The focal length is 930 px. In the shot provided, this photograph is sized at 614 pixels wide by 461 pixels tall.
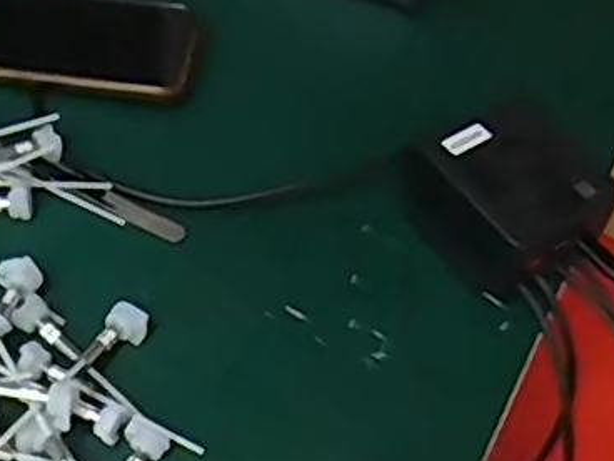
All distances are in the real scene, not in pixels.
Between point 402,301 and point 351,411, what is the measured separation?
0.066 m

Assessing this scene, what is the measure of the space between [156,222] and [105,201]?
28mm

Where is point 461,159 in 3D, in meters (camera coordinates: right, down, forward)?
(0.075, -0.034, 0.458)

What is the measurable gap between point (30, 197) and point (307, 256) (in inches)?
5.59

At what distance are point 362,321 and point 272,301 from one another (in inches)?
1.73

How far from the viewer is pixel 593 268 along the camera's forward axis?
471 millimetres

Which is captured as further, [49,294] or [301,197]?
[301,197]

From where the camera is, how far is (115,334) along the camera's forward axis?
40.7 cm

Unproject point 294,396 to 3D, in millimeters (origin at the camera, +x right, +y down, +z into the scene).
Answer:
(-6, 75, 417)

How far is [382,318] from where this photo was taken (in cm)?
44.7

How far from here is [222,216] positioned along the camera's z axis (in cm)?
46.9

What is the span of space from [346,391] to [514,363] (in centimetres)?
8.4

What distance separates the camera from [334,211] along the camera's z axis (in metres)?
0.485

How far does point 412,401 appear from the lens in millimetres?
424

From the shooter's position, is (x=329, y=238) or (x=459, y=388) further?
(x=329, y=238)

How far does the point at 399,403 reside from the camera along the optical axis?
42.3 centimetres

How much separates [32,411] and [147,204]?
13.6cm

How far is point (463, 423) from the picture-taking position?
0.418 m

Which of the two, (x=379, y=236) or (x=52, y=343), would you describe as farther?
(x=379, y=236)

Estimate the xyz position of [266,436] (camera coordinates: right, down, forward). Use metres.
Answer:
(-0.018, 0.089, 0.400)

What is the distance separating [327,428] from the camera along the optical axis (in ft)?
1.344
